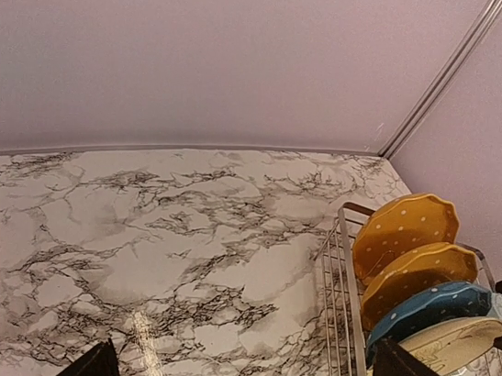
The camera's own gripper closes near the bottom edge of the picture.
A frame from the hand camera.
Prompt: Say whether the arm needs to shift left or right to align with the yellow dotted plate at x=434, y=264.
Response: Right.

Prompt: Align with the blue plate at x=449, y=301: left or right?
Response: Right.

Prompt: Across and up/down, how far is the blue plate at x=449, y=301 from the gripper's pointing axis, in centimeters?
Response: 24.3cm to the right, 14.1cm down.

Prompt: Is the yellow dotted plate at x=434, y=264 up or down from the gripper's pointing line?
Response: Down.

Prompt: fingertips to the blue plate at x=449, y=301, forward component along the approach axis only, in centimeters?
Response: 15.9cm.

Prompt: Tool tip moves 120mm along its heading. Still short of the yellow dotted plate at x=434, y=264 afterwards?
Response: Yes.

